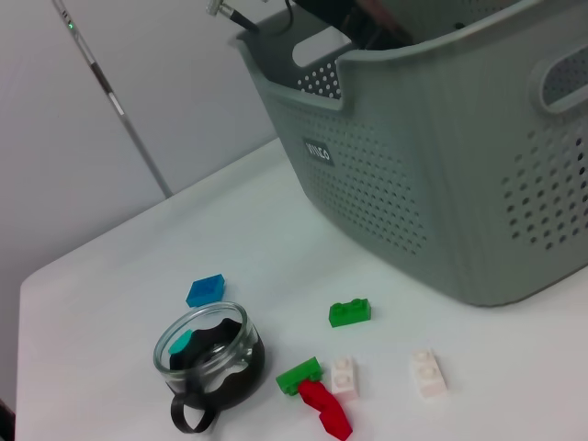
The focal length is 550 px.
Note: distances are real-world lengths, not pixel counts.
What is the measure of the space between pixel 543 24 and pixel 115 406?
16.31 inches

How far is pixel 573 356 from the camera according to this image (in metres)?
0.333

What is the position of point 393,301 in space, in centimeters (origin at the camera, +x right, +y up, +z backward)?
(7.4, -6.2, -43.7)

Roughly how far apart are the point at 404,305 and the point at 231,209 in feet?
1.121

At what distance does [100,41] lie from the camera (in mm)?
751

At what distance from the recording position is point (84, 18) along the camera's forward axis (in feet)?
2.410

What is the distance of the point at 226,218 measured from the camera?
69.6 centimetres

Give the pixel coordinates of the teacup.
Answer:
(209, 353)

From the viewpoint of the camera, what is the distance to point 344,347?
0.415 m

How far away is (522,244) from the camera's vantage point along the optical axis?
0.356 metres

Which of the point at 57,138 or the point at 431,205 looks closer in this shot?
the point at 431,205

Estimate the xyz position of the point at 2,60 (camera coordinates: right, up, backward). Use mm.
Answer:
(-380, 208, -717)

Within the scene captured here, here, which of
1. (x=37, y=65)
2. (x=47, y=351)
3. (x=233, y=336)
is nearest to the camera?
(x=233, y=336)

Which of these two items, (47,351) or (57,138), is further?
(57,138)

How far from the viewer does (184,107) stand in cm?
82.3

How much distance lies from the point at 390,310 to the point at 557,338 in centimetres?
12.2

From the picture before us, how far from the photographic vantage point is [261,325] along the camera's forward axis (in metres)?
0.478

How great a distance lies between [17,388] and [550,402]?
48.2 centimetres
